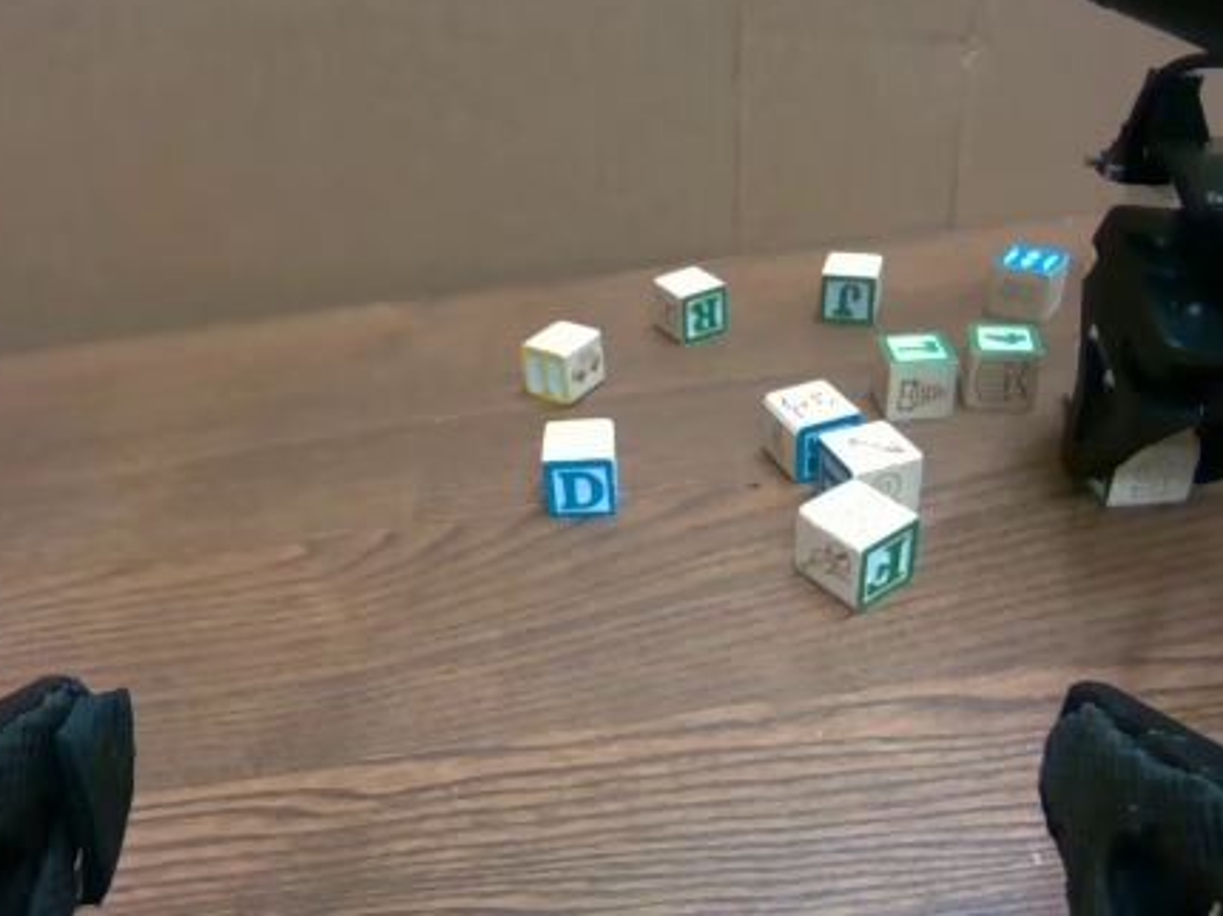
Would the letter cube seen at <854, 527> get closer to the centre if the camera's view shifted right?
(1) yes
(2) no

1

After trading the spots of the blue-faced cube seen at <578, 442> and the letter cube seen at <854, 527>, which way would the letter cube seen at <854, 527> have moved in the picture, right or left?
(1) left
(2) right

1

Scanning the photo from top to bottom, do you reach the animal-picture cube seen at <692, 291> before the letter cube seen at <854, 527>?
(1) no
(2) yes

2

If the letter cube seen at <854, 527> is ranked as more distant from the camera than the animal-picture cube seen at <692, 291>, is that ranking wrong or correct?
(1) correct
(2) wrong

2

